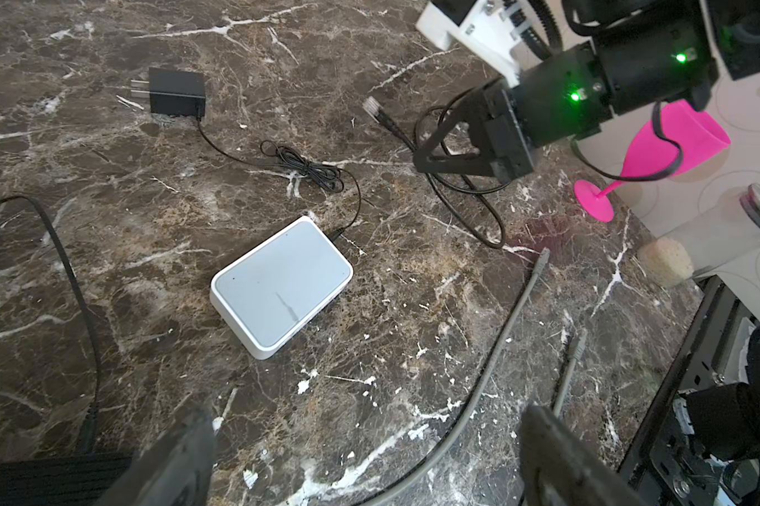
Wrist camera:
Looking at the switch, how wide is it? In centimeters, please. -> 7.2
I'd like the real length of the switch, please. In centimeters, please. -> 10.6
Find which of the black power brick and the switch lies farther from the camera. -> switch
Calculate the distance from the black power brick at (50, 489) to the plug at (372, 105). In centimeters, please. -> 44.2
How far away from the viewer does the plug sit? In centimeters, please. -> 49.8
